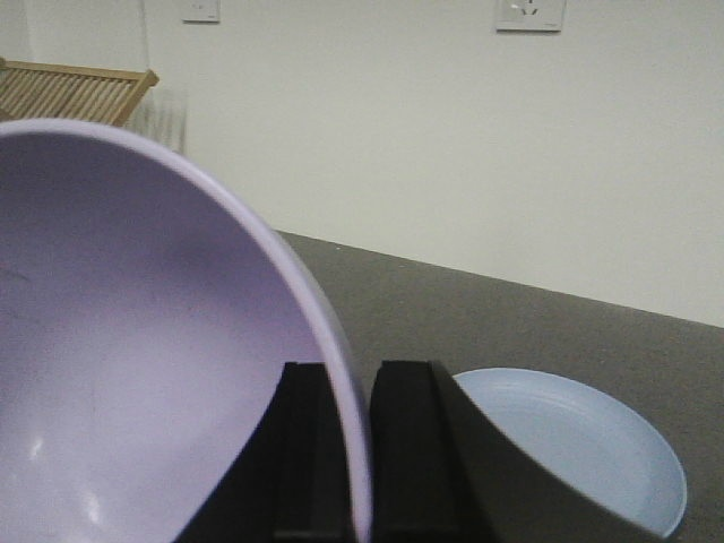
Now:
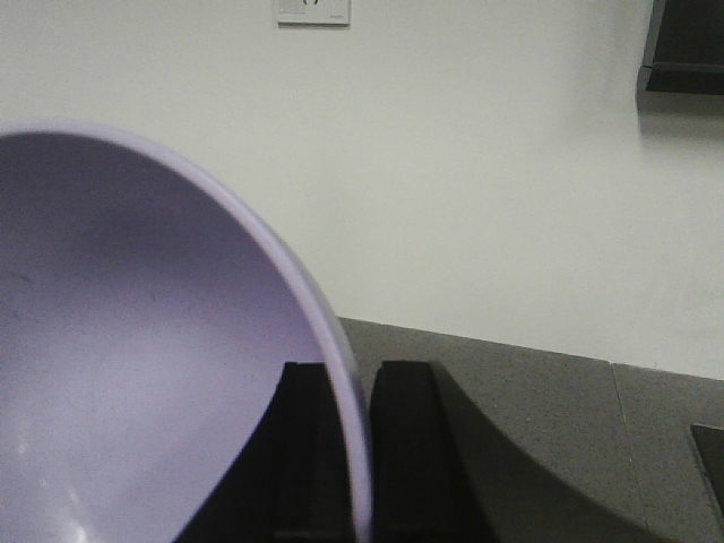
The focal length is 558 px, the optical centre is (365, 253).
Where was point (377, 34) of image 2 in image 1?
[586, 40]
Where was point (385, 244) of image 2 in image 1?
[570, 225]
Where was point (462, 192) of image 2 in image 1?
[652, 181]
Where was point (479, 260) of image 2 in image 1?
[661, 244]
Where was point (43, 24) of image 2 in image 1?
[294, 29]
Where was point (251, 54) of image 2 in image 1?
[468, 56]
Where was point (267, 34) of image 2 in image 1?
[485, 39]
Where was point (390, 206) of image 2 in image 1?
[580, 190]
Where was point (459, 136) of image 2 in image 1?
[656, 131]
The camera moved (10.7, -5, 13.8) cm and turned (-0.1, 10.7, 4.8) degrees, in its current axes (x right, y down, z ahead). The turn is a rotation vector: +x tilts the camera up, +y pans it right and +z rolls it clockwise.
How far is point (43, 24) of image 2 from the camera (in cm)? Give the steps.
Match in image 1: (294, 29)
Lens distortion: small
Corrected for the turn = (294, 29) rotated by (0.1, -10.7, -4.8) degrees = (164, 29)
Parallax in x = 164 - 43 = 121 px
Pixels from centre = 164 - 365 = -201 px
Depth = (focal length · move right - pixels from centre · move ahead) / parallax = (558 · 10.7 - (-201) · 13.8) / 121 = (5970.6 - (-2773.8)) / 121 = 8744.4 / 121 = 72.3 cm
